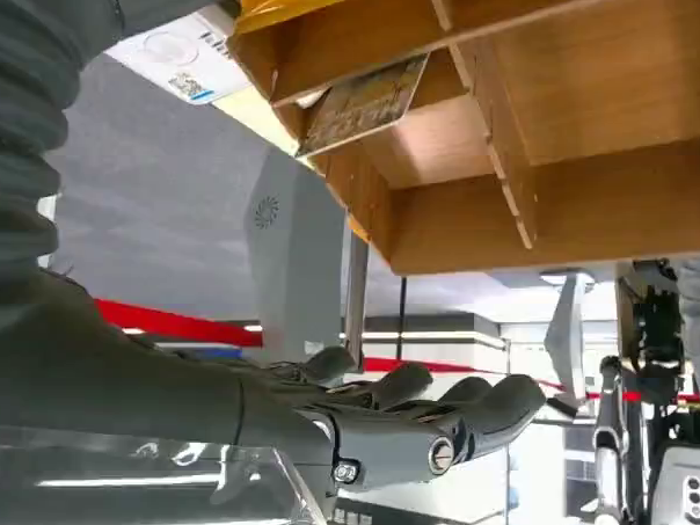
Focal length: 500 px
1. 40 cm — is the spot seen at (366, 101) closer than that to the camera? Yes or no?
Yes
2. Which lies at a shorter distance from the camera: the spot at (439, 135) or the spot at (322, 67)?
Between the spot at (322, 67) and the spot at (439, 135), the nearer to the camera turns out to be the spot at (322, 67).
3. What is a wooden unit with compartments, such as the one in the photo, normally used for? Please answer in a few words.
Storing and organising items
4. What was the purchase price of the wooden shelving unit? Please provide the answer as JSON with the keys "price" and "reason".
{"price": null, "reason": "The price cannot be determined from the photo."}
5. I need the actual distance from the spot at (391, 60) to the spot at (439, 135), not the on-screen one. I need it in centimetres.
The spot at (391, 60) and the spot at (439, 135) sit about 9.2 cm from each other.
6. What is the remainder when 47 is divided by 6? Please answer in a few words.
The remainder is 5
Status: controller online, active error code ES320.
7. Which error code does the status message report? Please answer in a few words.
Error code ES320
8. the depth at the box seen at (548, 210), in centimetres?
Seen from the camera, the box seen at (548, 210) lies at a depth of 27.7 cm.
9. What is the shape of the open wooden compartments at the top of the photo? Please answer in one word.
Rectangular
